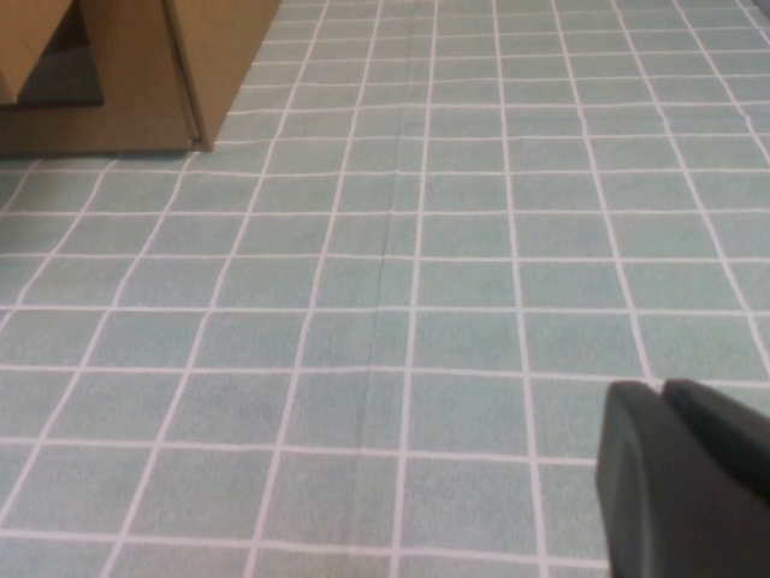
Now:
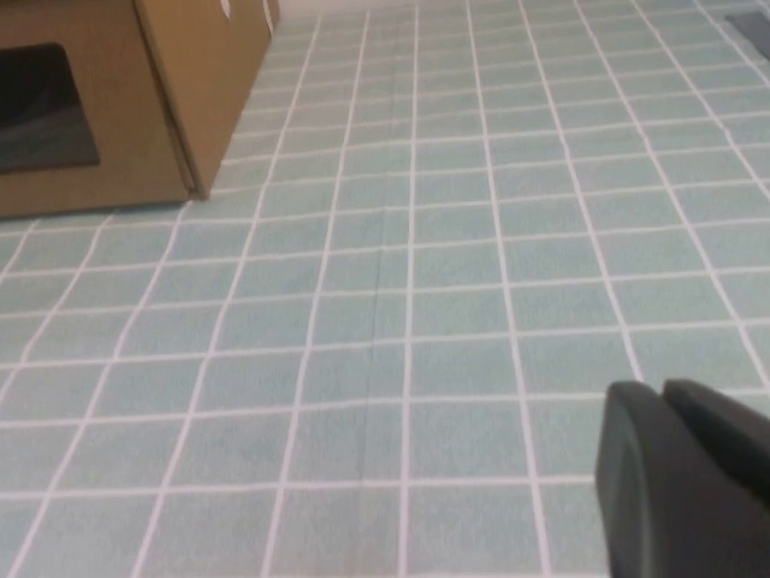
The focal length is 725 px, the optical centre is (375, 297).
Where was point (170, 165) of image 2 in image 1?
[177, 112]
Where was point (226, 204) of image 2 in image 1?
[233, 156]
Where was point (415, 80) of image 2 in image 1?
[433, 42]
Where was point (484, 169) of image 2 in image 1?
[499, 139]
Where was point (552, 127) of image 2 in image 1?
[571, 101]
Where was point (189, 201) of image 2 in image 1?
[195, 151]
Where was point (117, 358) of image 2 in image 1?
[115, 306]
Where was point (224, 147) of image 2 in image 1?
[233, 98]
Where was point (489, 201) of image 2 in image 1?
[502, 172]
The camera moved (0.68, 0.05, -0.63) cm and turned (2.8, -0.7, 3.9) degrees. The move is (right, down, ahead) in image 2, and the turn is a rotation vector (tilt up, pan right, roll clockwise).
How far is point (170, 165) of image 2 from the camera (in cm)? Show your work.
Match in image 1: (177, 112)
Lens distortion: small
With the camera's turn undone = (177, 112) rotated by (-2.8, 0.7, -3.9) degrees = (178, 163)
Parallax in x = 178 - 170 = 8 px, too small to triangulate
Depth by eye: about 43.9 cm
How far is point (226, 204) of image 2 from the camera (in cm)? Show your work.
Match in image 1: (233, 156)
Lens distortion: small
With the camera's turn undone = (233, 156) rotated by (-2.8, 0.7, -3.9) degrees = (235, 202)
Parallax in x = 235 - 226 = 9 px, too small to triangulate
Depth by eye: about 45.7 cm
